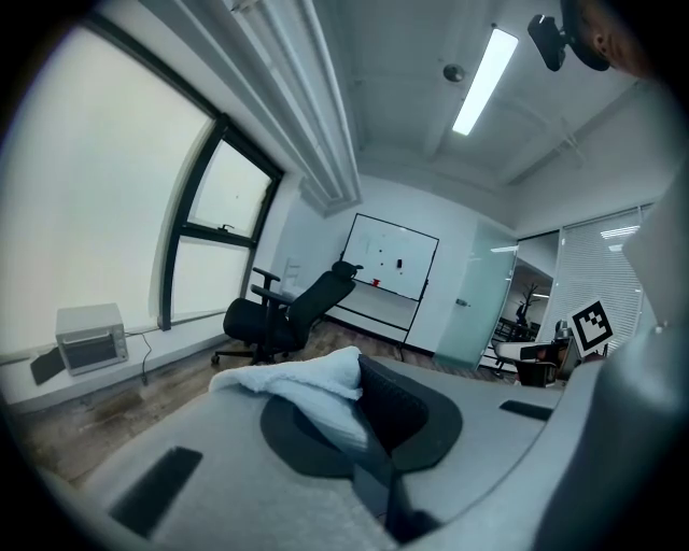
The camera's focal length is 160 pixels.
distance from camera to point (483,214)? 2133 millimeters.
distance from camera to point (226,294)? 1529 millimeters.
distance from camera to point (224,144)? 885 millimeters.
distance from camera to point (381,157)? 2479 millimeters.
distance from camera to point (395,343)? 2421 millimeters.
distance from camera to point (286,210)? 1600 millimeters.
